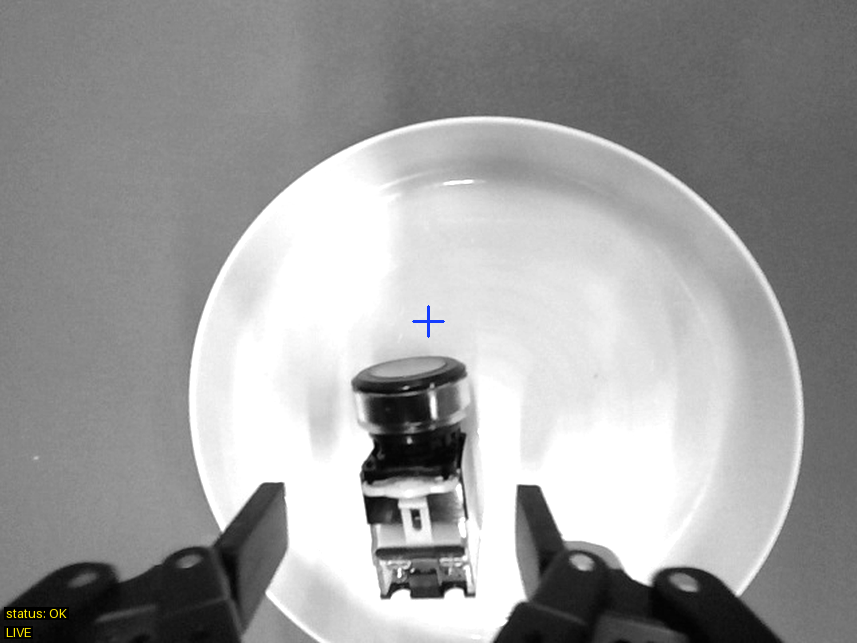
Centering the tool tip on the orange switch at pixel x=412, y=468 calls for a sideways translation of 0.5 centimetres right.
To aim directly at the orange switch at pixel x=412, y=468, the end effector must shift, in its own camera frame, up.
